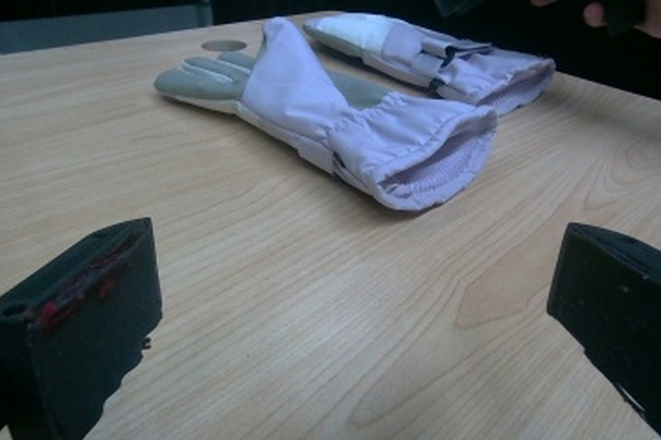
<question>What's the depth to the glove at pixel [477, 74], in centimeters?</question>
<answer>Around 32 cm</answer>
<question>Need to know how long the glove at pixel [477, 74] is before moving on. Give it in centimeters.</question>
<answer>Around 24 cm</answer>
